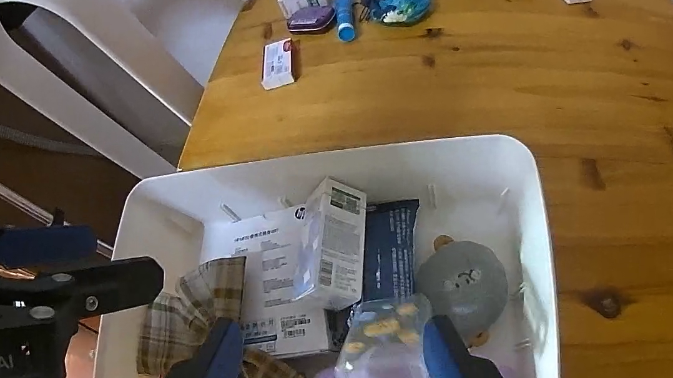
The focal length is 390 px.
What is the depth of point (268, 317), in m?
0.27
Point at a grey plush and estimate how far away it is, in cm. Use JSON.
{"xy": [461, 284], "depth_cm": 24.2}
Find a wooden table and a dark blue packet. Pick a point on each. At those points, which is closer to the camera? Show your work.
Wooden table: at (517, 84), depth ≈ 32.9 cm
Dark blue packet: at (389, 246), depth ≈ 26.4 cm
Comparison: 26.4 < 32.9
Closer: dark blue packet
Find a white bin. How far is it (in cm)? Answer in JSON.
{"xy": [479, 184], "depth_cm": 26.1}
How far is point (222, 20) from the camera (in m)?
0.57
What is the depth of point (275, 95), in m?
0.41
